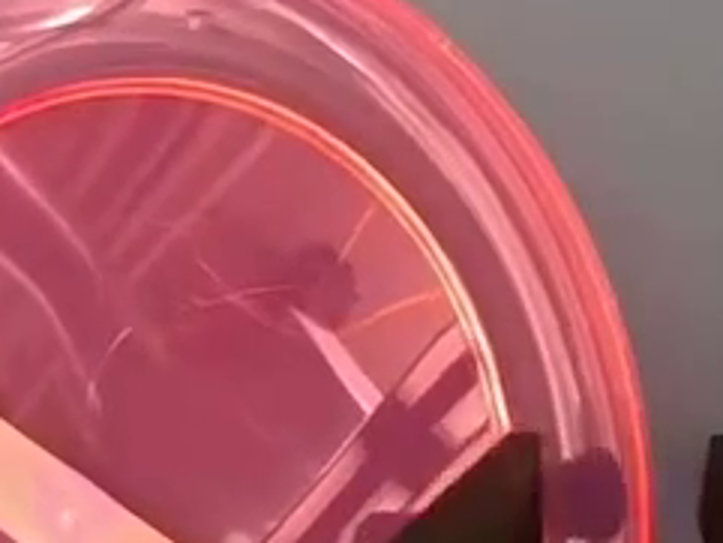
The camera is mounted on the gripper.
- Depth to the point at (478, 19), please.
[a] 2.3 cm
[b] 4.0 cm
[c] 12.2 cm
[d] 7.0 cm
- c
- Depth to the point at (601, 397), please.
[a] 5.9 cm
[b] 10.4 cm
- b
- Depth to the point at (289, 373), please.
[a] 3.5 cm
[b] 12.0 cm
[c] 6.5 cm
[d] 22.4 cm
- b
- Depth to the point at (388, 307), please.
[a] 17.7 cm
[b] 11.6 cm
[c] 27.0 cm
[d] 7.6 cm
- b
